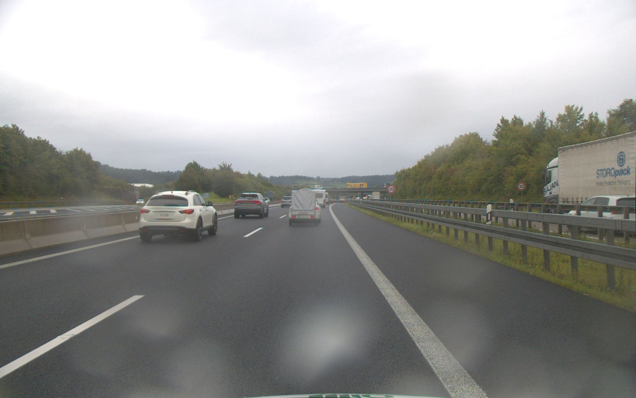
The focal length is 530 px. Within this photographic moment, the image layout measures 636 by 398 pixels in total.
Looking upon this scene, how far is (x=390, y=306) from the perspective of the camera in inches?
297

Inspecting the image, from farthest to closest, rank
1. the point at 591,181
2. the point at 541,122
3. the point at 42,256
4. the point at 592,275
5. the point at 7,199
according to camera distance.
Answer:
the point at 7,199
the point at 541,122
the point at 591,181
the point at 42,256
the point at 592,275

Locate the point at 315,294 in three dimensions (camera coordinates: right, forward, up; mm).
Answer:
(-124, 8371, -1471)

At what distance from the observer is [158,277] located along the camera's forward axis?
999cm

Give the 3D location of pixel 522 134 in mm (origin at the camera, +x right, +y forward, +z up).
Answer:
(24202, 64869, 7126)

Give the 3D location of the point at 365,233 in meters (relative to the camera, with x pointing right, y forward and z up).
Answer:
(1.76, 22.44, -1.49)

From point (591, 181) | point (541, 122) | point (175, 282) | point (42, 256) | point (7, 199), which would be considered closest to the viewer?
point (175, 282)

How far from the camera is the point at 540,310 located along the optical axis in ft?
24.1

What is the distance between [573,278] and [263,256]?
7.22m

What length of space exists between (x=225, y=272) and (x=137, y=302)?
3.20 metres

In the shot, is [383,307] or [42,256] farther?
[42,256]

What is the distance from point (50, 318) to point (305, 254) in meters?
8.40

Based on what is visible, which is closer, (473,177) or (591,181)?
(591,181)

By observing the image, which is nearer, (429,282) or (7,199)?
(429,282)

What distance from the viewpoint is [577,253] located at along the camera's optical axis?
1003 cm

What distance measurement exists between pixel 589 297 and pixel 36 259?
11.8 meters

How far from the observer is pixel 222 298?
803cm

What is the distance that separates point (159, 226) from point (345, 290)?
31.2ft

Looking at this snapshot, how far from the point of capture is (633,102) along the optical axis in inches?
3130

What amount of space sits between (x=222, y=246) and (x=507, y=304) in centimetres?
1022

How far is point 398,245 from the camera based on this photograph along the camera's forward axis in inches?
671

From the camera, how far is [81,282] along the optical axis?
943 centimetres

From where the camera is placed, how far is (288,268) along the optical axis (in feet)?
37.3
